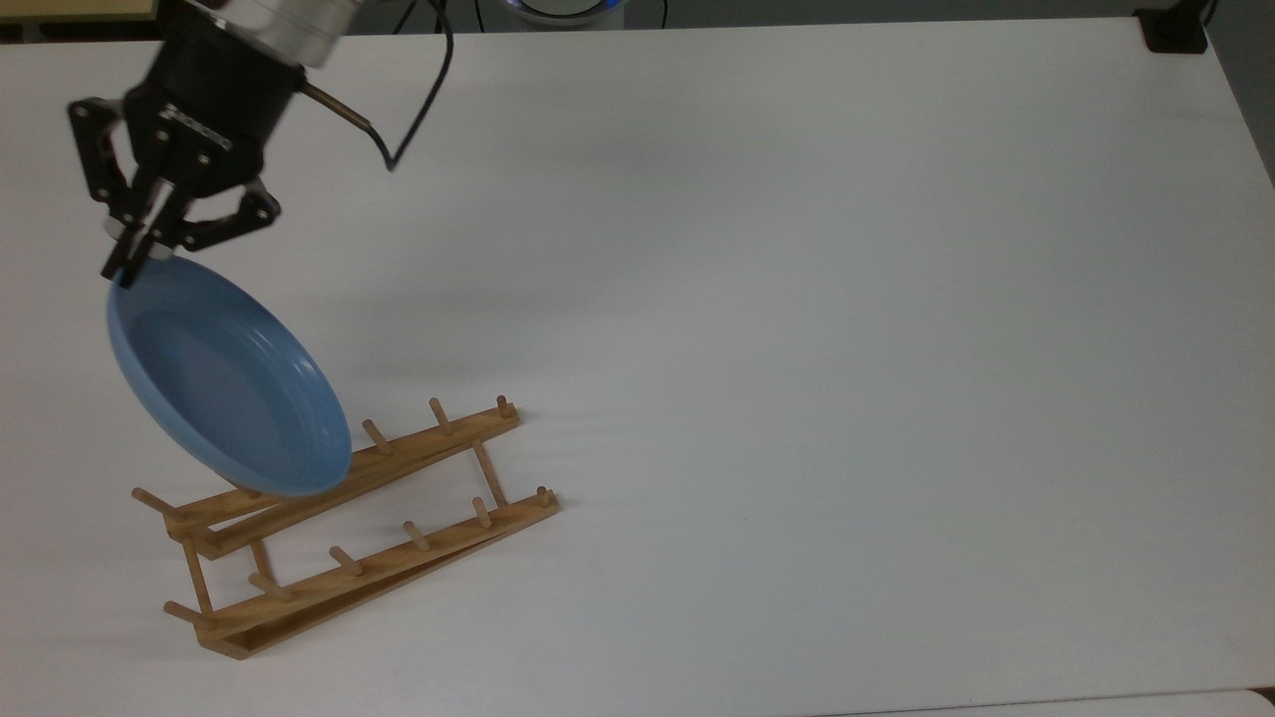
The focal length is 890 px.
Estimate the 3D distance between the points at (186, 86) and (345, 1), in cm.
10.1
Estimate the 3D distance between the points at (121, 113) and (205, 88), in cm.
6.7
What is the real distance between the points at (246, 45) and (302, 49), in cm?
5.4
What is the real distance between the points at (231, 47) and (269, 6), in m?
0.034
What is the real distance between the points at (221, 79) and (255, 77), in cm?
1.8
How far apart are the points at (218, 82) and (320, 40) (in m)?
0.062
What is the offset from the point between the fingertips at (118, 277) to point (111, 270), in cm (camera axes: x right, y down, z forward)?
0.1, -0.4, -0.9
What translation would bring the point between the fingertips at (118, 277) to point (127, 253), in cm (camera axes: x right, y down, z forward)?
0.6, -1.5, -0.1
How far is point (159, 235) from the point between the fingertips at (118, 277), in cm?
4.6
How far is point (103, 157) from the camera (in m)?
0.528
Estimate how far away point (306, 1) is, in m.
0.497
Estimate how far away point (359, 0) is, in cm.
52.7
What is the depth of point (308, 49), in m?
0.516
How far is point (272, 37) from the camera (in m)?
0.498
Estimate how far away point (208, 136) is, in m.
0.536
